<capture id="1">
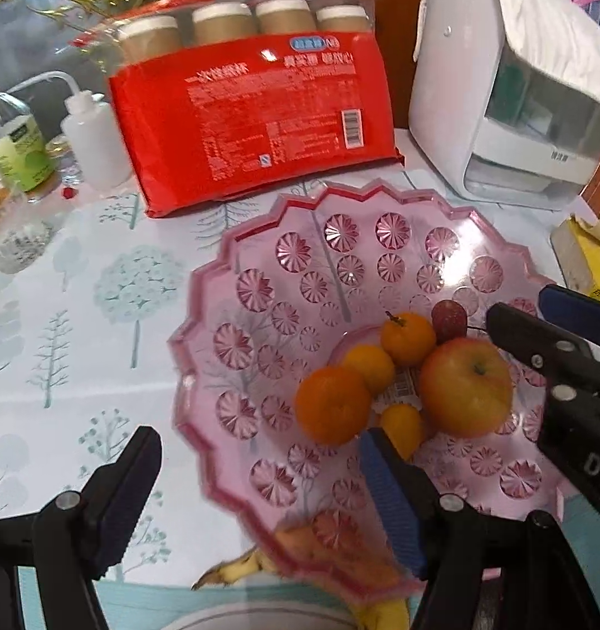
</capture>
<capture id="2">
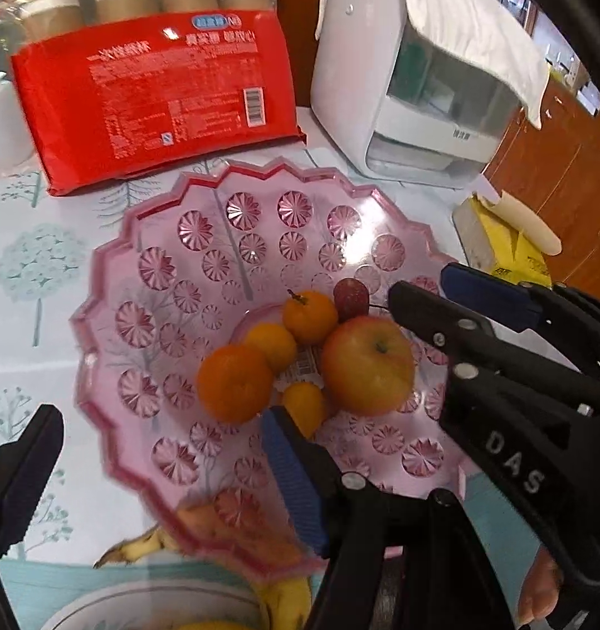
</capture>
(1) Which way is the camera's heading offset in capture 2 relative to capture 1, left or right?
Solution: right
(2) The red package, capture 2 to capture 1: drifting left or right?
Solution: right
